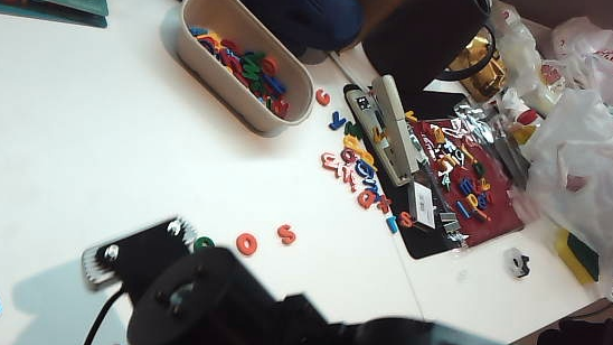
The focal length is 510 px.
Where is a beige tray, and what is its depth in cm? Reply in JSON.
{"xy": [209, 7], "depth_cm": 61.6}
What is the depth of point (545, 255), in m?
0.967
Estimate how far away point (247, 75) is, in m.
0.628
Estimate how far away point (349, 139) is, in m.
0.736
